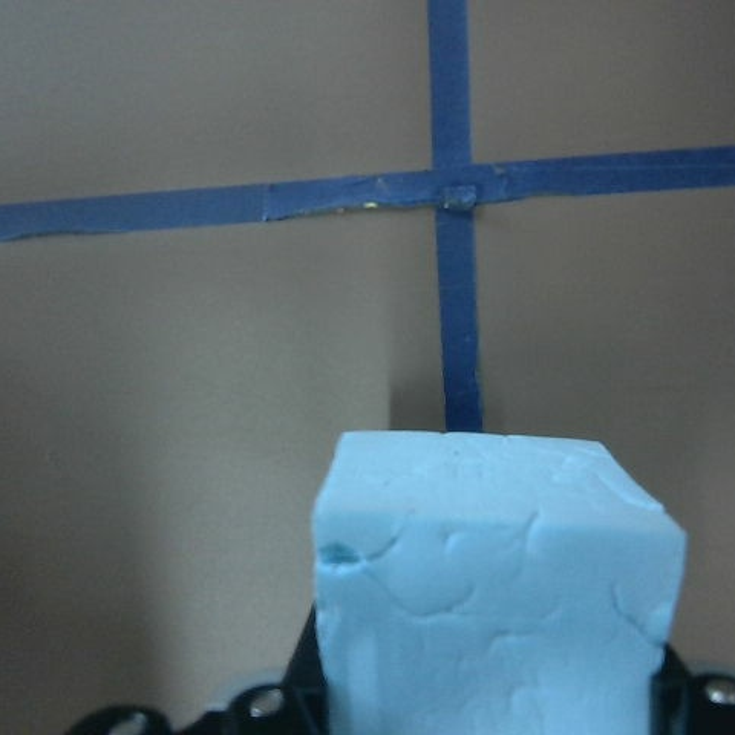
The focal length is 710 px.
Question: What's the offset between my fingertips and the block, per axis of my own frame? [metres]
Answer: 0.001 m right, 0.032 m up, 0.048 m back

